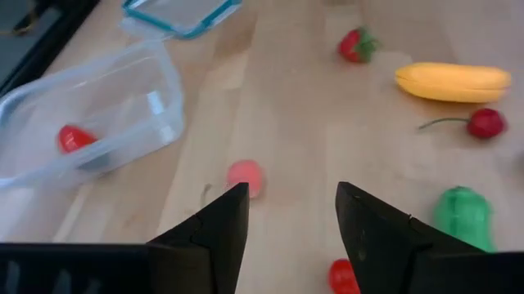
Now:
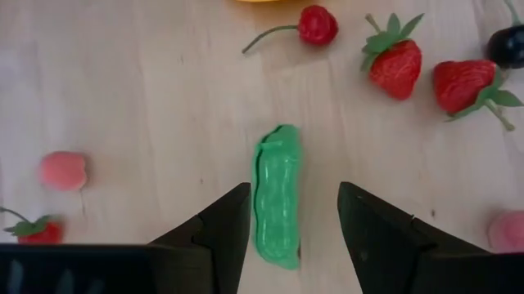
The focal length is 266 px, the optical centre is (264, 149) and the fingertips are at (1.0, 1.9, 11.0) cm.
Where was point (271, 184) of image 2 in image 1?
[470, 225]
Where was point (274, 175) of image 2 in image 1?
[472, 218]
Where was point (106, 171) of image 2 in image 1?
[279, 190]
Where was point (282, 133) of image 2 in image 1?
[468, 189]
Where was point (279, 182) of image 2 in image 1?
[477, 224]
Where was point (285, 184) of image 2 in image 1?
[484, 229]
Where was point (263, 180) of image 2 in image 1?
[462, 221]
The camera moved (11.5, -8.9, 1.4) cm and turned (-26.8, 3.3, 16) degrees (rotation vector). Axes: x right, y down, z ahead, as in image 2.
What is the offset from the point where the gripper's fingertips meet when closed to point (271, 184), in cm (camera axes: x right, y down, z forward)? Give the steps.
Match in image 1: (470, 225)
Lens distortion: small
Without the rotation = (470, 225) rotated by (26.8, -3.3, -16) degrees = (447, 42)
Parallax in x = 447 − 271 = 176 px
Pixels from centre = 447 − 264 = 183 px
Depth = (focal length × move right − pixels from centre × move ahead) ÷ parallax = (266 × 11.5 − 183 × 1.4) ÷ 176 = (3059 − 256.2) ÷ 176 = 2802.8 ÷ 176 = 15.9 cm
Right of the camera = (x − centre x) × depth ÷ focal length = (271 − 264) × 15.9 ÷ 266 = 0.4 cm
Down from the camera = (y − centre y) × depth ÷ focal length = (184 − 149) × 15.9 ÷ 266 = 2.1 cm
From the fingertips = (right, down, depth) − fingertips = (0.4, 2.1, 15.9) − (1.0, 1.9, 11.0) = (-0.6, 0.2, 4.9) cm
Would the fingertips close on that exact spot? no
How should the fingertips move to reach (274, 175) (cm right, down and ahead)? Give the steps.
Match in image 1: (472, 218)
Lens distortion: small
Without the rotation = (472, 218) rotated by (26.8, -3.3, -16) degrees = (449, 34)
Parallax in x = 449 − 274 = 175 px
Pixels from centre = 449 − 264 = 185 px
Depth = (focal length × move right − pixels from centre × move ahead) ÷ parallax = (266 × 11.5 − 185 × 1.4) ÷ 175 = (3059 − 259) ÷ 175 = 2800 ÷ 175 = 16.0 cm
Right of the camera = (x − centre x) × depth ÷ focal length = (274 − 264) × 16.0 ÷ 266 = 0.6 cm
Down from the camera = (y − centre y) × depth ÷ focal length = (175 − 149) × 16.0 ÷ 266 = 1.6 cm
From the fingertips = (right, down, depth) − fingertips = (0.6, 1.6, 16.0) − (1.0, 1.9, 11.0) = (-0.4, -0.3, 5.0) cm
Would the fingertips close on that exact spot? no
